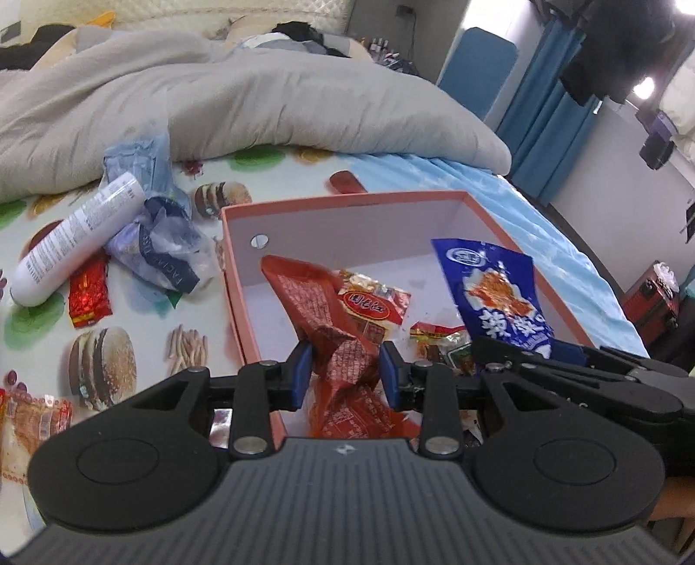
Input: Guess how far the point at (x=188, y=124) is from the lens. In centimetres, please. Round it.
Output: about 43 centimetres
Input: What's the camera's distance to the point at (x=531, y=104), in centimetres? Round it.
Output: about 174 centimetres
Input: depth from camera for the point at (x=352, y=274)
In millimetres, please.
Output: about 401 millimetres
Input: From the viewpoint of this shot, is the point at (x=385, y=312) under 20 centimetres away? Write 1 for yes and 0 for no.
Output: 0
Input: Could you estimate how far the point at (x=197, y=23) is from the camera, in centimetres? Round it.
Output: about 109 centimetres
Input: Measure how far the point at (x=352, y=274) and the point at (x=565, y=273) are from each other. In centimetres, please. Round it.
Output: about 45 centimetres
